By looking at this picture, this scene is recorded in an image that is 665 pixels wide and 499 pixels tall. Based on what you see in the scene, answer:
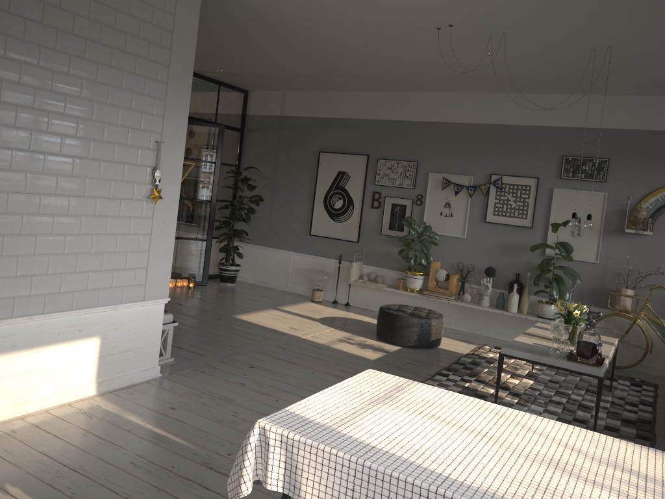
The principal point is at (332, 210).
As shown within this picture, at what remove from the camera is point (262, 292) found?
27.1 ft

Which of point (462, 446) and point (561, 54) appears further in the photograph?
point (561, 54)

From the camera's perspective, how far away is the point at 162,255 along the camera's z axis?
4.21 metres

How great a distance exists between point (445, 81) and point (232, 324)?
371 centimetres

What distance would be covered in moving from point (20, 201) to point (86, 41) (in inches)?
40.7

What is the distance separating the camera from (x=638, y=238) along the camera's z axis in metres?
6.33

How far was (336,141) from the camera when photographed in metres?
8.29

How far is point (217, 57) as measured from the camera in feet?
22.8

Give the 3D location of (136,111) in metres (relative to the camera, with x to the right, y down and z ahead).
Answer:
(-1.32, -0.67, 3.87)

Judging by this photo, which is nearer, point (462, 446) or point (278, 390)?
point (462, 446)

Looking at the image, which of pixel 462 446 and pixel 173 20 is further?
pixel 173 20

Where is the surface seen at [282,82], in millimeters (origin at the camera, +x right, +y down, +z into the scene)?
(-711, -1798, 8117)

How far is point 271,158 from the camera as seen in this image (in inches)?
349

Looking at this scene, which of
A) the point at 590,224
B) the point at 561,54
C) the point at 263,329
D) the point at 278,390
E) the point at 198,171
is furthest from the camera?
the point at 198,171

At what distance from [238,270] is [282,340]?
298cm

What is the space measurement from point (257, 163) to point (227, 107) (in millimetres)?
964

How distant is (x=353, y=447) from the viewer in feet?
5.52

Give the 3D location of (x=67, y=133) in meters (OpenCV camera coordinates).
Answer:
(-1.59, -0.46, 3.45)

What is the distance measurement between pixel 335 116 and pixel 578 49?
397 cm

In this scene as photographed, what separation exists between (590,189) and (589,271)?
0.94 m

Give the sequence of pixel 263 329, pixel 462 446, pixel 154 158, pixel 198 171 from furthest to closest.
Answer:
pixel 198 171 > pixel 263 329 > pixel 154 158 > pixel 462 446

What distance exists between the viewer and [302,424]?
180cm

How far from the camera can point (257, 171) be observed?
9.00 m
